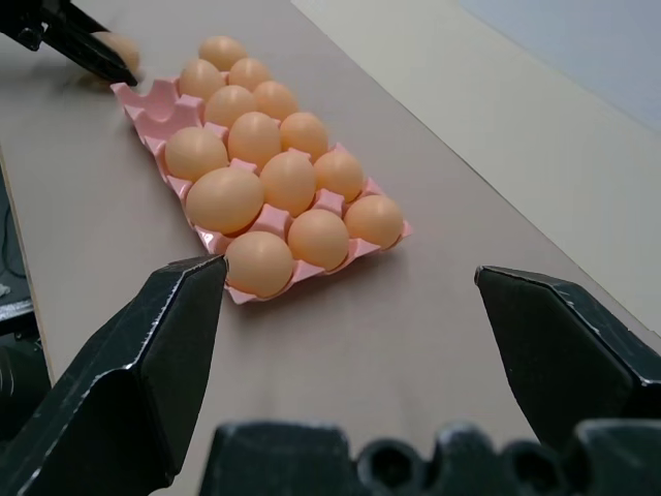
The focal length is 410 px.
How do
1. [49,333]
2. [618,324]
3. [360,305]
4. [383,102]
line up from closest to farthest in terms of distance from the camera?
1. [618,324]
2. [49,333]
3. [360,305]
4. [383,102]

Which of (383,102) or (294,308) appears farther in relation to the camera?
(383,102)

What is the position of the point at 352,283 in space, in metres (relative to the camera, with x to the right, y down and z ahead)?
(0.018, 0.024, 0.272)

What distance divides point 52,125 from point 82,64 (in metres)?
0.072

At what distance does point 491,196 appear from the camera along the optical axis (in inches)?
14.40

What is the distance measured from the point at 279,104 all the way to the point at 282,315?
0.613 feet

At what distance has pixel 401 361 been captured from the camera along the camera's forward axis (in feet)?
0.771

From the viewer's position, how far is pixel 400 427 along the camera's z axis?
0.686 ft

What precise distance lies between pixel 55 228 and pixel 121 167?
0.237 ft

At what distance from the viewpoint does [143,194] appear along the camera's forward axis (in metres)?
0.293

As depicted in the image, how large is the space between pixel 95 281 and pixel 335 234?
0.144 m

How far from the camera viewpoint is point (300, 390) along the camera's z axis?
0.700 ft

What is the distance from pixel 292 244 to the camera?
0.816 feet

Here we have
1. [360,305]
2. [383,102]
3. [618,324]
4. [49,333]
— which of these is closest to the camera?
[618,324]

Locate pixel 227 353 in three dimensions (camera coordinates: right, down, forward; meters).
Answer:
(-0.053, 0.058, 0.221)

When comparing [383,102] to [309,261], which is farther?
[383,102]

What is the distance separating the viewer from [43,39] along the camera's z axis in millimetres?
337

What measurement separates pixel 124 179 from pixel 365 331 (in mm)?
207

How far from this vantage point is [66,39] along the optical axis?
0.340m

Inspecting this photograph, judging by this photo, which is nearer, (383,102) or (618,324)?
(618,324)

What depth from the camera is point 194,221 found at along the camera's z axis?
0.248 m

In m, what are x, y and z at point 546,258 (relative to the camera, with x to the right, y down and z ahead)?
(0.173, 0.009, 0.316)
